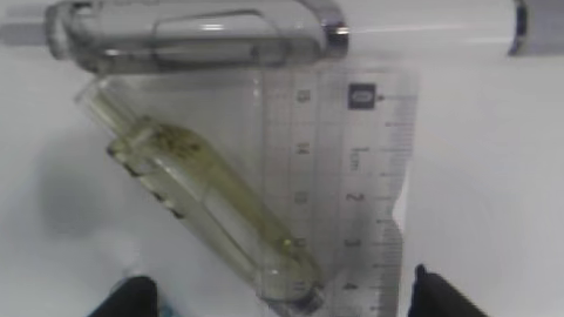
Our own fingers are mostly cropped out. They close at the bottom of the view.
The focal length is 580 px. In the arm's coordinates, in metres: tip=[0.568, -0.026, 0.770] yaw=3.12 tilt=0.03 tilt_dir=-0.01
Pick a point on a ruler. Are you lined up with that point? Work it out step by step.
Ruler: at (338, 123)
Where the gripper would land: (283, 310)
Error right in the image ≈ 0.010 m
Error up in the image ≈ 0.038 m
Image right, in the arm's axes = (cos(yaw), sin(yaw)) = (cos(3.12), sin(3.12)) = (-1.000, 0.022)
Image up, in the arm's axes = (-sin(yaw), cos(yaw)) = (-0.022, -1.000)
Move = error right * image right + error up * image up = 0.010 * (-1.000, 0.022) + 0.038 * (-0.022, -1.000) = (-0.011, -0.038) m
New position = tip + move = (0.568, -0.026) + (-0.011, -0.038) = (0.557, -0.064) m
Length of the move = sqrt((-0.011)^2 + (-0.038)^2) = 0.040 m
Lined up (within 0.02 m)? 0.040 >= 0.02, so no
